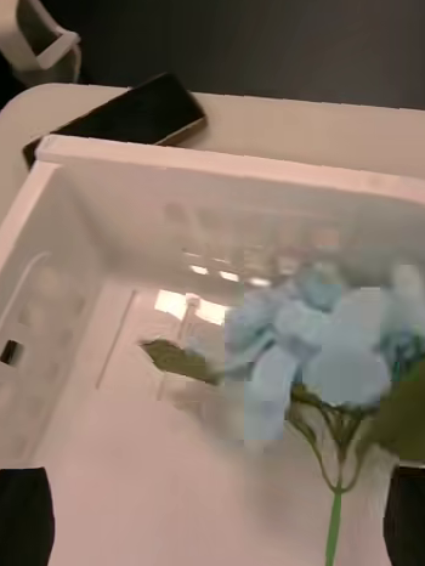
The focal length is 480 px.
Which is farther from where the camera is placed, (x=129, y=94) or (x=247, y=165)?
(x=129, y=94)

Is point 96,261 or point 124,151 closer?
point 124,151

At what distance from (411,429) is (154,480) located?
0.574 ft

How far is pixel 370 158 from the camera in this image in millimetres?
393

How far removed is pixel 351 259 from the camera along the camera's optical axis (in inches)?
11.90

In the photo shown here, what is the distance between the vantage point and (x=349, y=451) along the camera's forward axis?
303 mm

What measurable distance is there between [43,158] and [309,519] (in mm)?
275

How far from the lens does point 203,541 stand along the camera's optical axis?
0.296 meters

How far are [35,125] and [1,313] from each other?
275mm

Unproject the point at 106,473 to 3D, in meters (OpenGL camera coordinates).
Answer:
(-0.070, -0.124, -0.323)

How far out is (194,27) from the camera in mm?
1607

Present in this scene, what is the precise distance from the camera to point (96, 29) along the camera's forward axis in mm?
1717

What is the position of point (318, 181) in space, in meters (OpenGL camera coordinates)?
(0.057, 0.055, -0.253)

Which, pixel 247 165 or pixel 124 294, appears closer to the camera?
pixel 247 165

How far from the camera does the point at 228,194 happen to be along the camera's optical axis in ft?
0.926

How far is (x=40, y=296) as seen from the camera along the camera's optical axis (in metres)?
0.317

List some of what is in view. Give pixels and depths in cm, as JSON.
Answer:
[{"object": "dark phone", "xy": [122, 117], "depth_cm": 44.1}]

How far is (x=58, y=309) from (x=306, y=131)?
0.259 m
